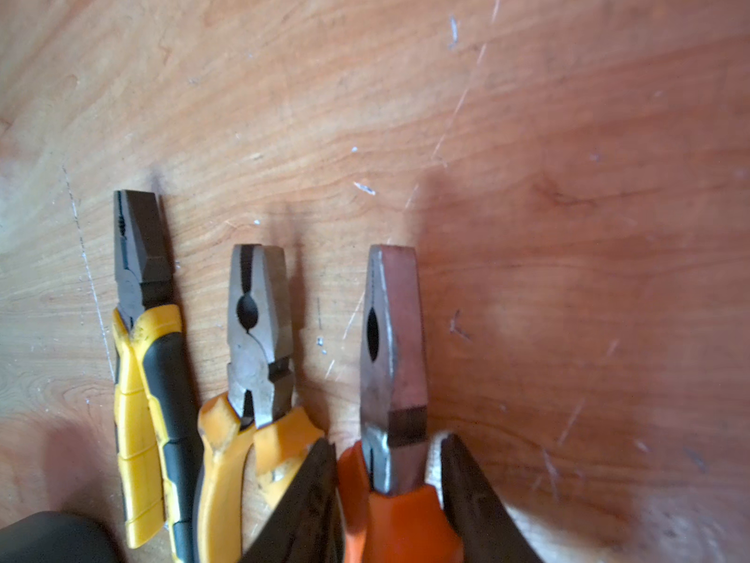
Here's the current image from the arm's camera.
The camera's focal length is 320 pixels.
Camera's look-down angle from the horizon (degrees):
60°
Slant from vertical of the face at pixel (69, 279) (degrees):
90°
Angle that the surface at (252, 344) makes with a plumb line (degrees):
88°
